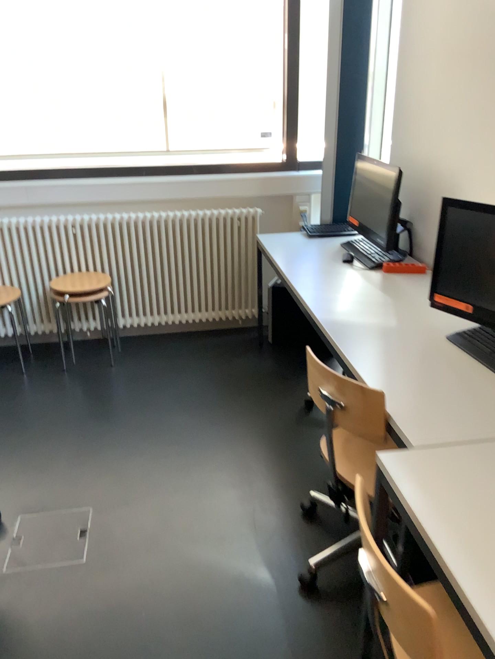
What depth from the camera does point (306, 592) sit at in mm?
1807

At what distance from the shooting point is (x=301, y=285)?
7.99ft

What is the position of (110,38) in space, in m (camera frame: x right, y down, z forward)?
(-0.80, -1.68, 3.26)

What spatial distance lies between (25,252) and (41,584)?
2111 millimetres

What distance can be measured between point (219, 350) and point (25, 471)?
1.43 metres

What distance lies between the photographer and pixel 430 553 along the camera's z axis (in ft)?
3.46

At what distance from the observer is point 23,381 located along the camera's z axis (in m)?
3.19

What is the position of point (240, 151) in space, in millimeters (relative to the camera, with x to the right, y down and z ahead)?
(-44, -1117, 3605)

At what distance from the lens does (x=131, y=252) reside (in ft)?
11.5

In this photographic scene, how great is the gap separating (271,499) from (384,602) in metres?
1.29

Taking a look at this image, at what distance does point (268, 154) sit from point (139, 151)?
2.72ft

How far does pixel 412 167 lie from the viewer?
9.06ft

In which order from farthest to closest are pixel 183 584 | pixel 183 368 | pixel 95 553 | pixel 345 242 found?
pixel 183 368 > pixel 345 242 > pixel 95 553 > pixel 183 584

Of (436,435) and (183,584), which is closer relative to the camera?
(436,435)

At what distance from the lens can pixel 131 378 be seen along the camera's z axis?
10.4 ft

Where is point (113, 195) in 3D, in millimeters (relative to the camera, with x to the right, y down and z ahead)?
(-817, -779, 3383)

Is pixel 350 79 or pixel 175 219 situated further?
pixel 175 219

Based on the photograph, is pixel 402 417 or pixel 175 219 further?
pixel 175 219

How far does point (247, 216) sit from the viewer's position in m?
3.53

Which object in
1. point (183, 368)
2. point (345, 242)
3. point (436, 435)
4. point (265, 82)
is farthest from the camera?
point (265, 82)

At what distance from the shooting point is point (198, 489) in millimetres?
2297

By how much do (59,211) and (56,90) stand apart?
722 millimetres

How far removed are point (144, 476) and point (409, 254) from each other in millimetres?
1685
